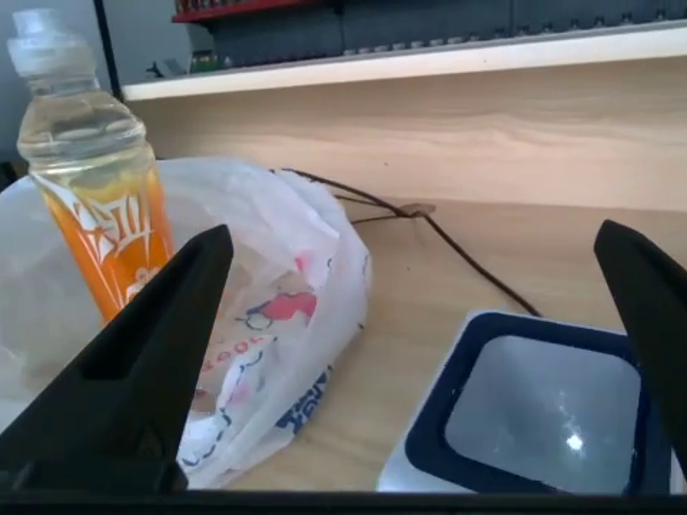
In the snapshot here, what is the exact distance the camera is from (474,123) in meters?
0.51

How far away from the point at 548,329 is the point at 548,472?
6.4 centimetres

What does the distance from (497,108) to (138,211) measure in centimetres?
37.0

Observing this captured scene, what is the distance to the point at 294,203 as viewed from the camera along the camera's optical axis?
39.7 centimetres

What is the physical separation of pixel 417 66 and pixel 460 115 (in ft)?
0.27

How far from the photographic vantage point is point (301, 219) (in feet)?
1.29

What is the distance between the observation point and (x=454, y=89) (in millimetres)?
506

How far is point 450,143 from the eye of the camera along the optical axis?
0.54 m

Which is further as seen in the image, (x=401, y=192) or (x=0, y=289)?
(x=401, y=192)

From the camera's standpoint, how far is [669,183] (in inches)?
17.14

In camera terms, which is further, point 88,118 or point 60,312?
point 60,312

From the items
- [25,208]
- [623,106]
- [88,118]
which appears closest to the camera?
[88,118]

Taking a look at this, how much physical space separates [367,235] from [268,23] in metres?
1.99

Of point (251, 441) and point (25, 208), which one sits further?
point (25, 208)

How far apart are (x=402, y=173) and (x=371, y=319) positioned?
10.92 inches

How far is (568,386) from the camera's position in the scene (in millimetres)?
176

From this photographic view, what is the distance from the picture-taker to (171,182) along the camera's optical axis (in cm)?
39.0

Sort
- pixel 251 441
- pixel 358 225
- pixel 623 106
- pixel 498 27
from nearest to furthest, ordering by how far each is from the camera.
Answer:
1. pixel 251 441
2. pixel 623 106
3. pixel 358 225
4. pixel 498 27

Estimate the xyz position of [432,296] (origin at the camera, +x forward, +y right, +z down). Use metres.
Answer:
(0.370, 0.072, 0.031)

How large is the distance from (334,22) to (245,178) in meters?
1.89

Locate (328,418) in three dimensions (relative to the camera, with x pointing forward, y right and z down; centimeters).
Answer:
(28.0, -0.8, 9.5)

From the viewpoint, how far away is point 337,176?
2.091 feet

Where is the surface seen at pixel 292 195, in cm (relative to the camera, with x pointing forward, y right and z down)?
(39.8, -4.1, -5.2)
